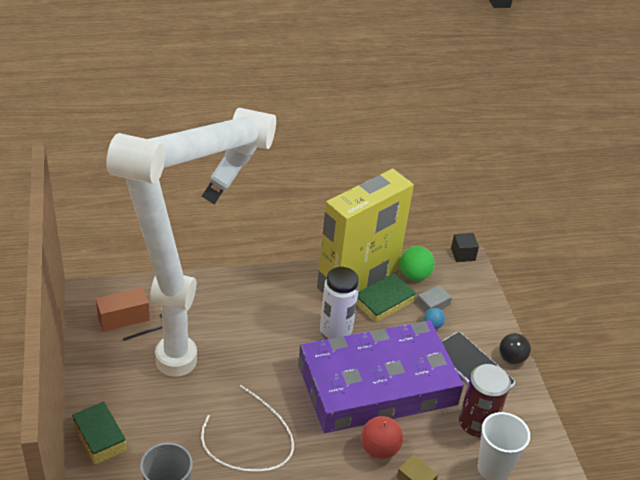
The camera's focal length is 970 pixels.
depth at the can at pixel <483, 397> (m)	1.56
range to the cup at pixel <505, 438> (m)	1.58
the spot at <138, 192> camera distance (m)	1.29
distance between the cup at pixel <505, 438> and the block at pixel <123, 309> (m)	0.70
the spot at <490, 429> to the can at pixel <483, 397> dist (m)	0.05
